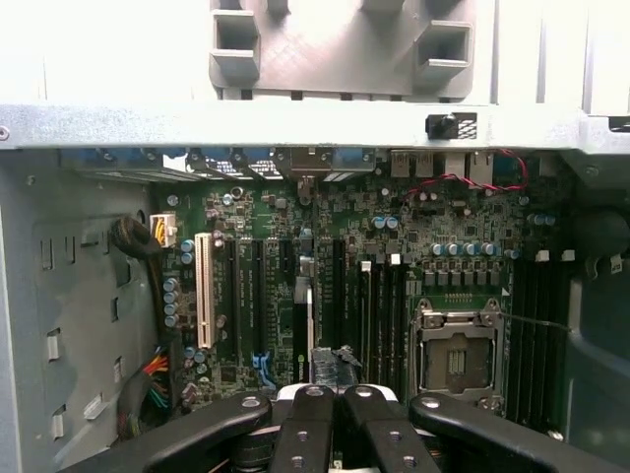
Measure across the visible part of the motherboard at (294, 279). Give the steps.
Real size ≈ 27.4 cm
Endpoints: (165, 278), (513, 281)
Apparent size = sqrt((513 - 165)^2 + (281 - 278)^2) = 348 px
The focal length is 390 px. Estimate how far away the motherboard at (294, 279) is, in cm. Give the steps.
Depth = focal length * real size / apparent size = 390 * 27.4 / 348 = 30.7 cm
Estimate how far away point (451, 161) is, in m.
0.268
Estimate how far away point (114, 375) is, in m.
0.239
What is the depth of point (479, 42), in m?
0.309
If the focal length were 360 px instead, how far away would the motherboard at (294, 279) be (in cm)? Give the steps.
Depth = focal length * real size / apparent size = 360 * 27.4 / 348 = 28.3 cm
